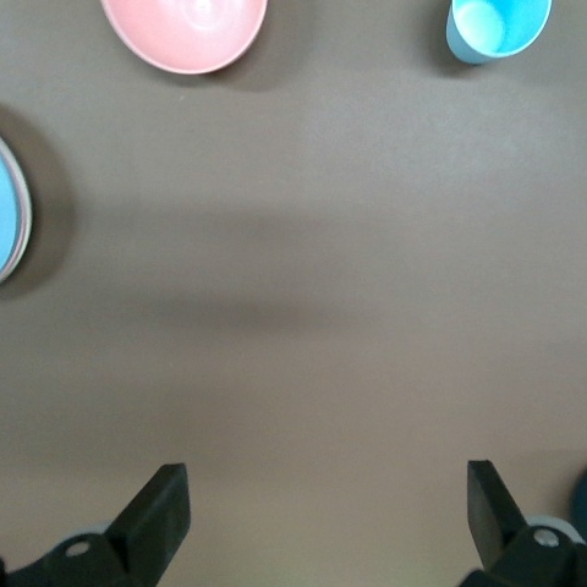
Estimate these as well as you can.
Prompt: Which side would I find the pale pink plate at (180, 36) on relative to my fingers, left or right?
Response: left

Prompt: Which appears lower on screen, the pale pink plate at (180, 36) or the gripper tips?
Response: the gripper tips

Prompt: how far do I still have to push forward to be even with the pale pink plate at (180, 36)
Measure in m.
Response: roughly 0.295 m

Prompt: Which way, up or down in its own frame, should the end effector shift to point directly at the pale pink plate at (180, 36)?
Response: up

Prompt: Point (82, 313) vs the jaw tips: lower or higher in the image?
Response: higher

